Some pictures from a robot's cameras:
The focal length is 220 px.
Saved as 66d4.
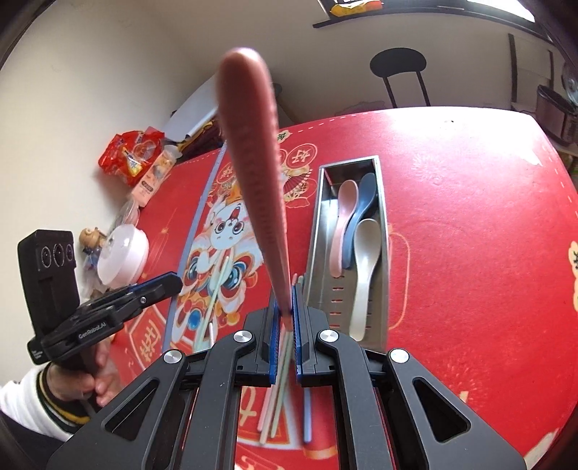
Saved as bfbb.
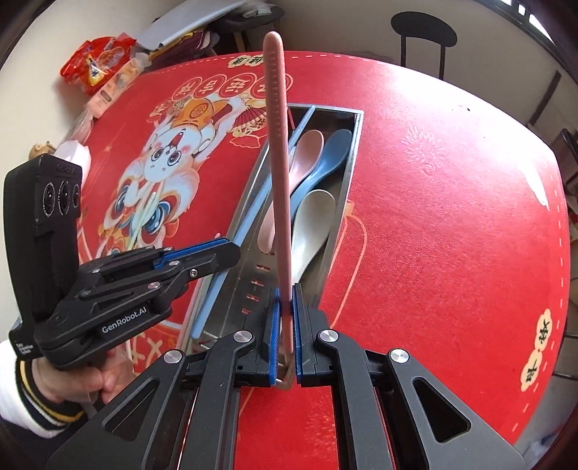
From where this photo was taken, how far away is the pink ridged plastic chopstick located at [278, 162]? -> 0.072 m
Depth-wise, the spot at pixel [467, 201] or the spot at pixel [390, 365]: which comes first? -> the spot at pixel [390, 365]
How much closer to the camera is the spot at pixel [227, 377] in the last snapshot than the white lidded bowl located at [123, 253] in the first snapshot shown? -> 0.425 m
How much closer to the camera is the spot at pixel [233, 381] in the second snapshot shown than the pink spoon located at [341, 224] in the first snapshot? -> 0.243 m
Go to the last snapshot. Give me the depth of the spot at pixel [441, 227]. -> 0.197 m
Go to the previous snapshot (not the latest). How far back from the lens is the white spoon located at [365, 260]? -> 0.255 m
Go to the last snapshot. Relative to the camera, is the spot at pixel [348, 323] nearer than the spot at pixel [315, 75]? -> yep
